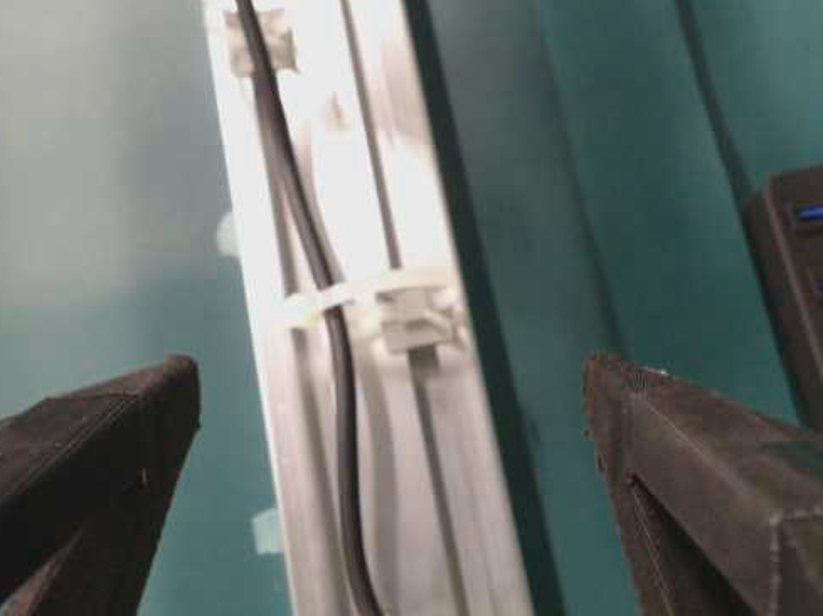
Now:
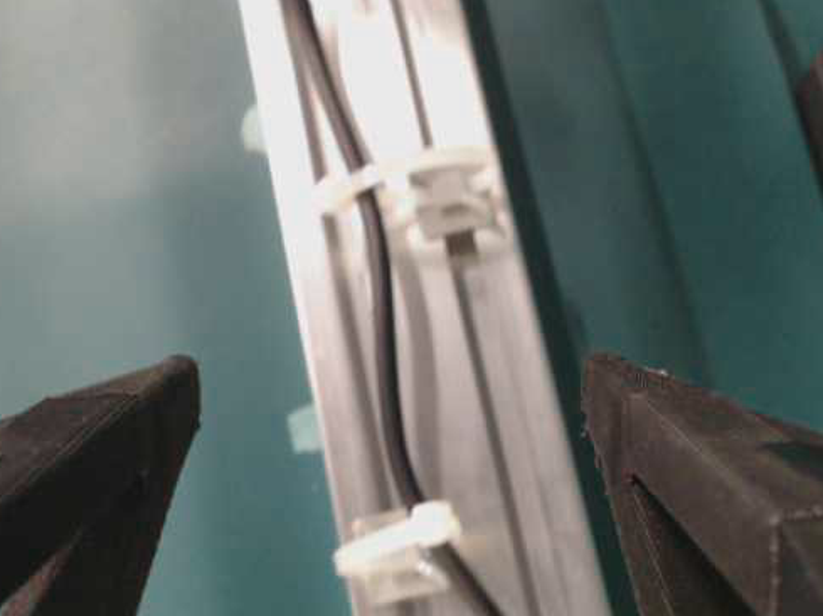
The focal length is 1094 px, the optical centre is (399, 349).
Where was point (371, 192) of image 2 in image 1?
[338, 309]
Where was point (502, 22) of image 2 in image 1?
[469, 142]
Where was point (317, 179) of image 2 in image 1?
[287, 293]
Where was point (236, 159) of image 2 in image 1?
[210, 265]
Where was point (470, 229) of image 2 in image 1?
[432, 344]
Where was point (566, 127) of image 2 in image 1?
[527, 243]
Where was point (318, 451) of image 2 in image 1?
[280, 555]
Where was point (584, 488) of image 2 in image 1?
[538, 596]
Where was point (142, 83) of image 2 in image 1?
[123, 189]
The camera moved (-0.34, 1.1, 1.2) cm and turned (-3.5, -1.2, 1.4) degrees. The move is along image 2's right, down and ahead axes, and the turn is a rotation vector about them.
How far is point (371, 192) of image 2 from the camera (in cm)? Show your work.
Match in image 1: (338, 309)
Lens distortion: small
With the camera's turn undone = (338, 309) rotated by (3.5, 1.2, -1.4) degrees = (359, 243)
Disparity in y = 243 − 192 = 51 px
Pixels from centre = 243 − 349 = -106 px
Depth = (focal length × move down − pixels from centre × move ahead) / disparity = (1094 × 1.1 − (-106) × 1.2) / 51 = (1203.4 − (-127.2)) / 51 = 1330.6 / 51 = 26.1 cm
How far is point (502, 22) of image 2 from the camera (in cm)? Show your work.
Match in image 1: (469, 142)
Lens distortion: small
With the camera's turn undone = (469, 142) rotated by (3.5, 1.2, -1.4) degrees = (487, 70)
Disparity in y = 70 − 22 = 48 px
Pixels from centre = 70 − 349 = -279 px
Depth = (focal length × move down − pixels from centre × move ahead) / disparity = (1094 × 1.1 − (-279) × 1.2) / 48 = (1203.4 − (-334.8)) / 48 = 1538.2 / 48 = 32.0 cm
